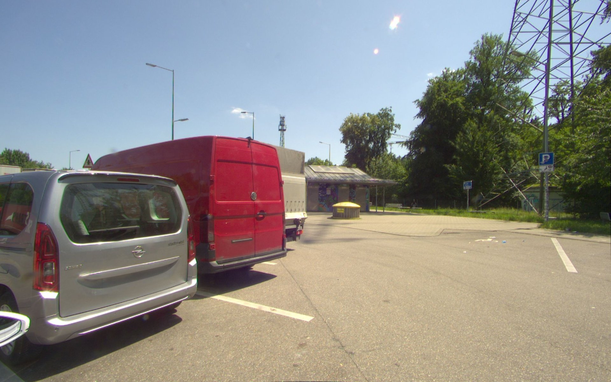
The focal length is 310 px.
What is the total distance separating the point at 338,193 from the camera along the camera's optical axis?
2986 cm

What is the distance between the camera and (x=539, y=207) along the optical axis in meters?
35.8

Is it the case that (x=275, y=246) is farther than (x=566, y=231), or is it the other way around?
(x=566, y=231)

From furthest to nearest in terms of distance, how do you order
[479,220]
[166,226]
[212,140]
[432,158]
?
[432,158] → [479,220] → [212,140] → [166,226]

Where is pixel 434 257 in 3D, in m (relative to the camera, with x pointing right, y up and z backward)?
(3.35, -1.52, -8.14)

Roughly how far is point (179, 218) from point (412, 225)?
15.7 m

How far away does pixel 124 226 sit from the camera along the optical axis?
320 centimetres

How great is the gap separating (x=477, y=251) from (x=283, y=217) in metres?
6.23

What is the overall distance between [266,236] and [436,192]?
165 feet

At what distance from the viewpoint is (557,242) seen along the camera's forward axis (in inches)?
430

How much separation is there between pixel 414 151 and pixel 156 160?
54.2 m

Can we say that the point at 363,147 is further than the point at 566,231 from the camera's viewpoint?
Yes

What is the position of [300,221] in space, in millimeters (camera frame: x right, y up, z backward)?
(-158, -703, -9131)

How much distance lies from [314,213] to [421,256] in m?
17.5

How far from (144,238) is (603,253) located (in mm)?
11413

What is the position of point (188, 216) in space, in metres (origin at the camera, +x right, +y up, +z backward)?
(-1.51, -0.25, -4.02)

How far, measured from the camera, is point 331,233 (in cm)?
1406

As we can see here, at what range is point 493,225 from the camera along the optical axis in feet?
57.6

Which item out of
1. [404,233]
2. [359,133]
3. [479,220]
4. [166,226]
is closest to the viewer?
[166,226]

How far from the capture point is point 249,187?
549cm

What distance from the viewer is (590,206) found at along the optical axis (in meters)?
25.7

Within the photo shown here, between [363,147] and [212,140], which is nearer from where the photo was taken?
[212,140]

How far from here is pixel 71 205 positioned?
292 centimetres
